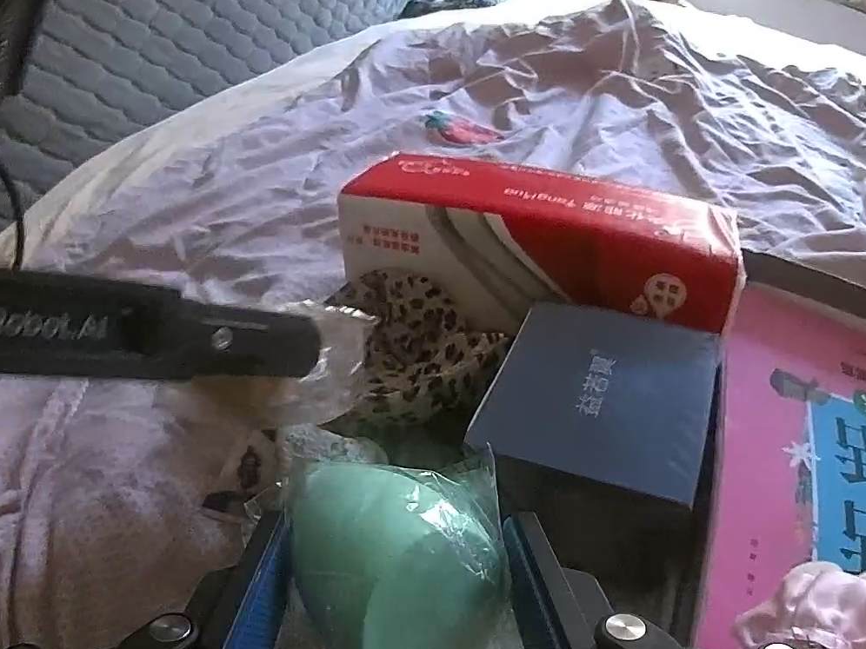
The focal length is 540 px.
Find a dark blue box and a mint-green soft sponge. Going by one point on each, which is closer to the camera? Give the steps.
Dark blue box: at (597, 400), depth ~ 16.5 cm
Mint-green soft sponge: at (389, 573), depth ~ 9.2 cm
Compare the depths: 9.2 < 16.5
Answer: mint-green soft sponge
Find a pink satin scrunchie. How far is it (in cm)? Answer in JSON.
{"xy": [823, 617], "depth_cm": 10.9}
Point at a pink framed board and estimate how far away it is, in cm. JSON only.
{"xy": [858, 400], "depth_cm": 20.5}
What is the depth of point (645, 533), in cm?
15.2
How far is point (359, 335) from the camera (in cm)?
16.9
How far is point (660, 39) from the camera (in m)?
0.572
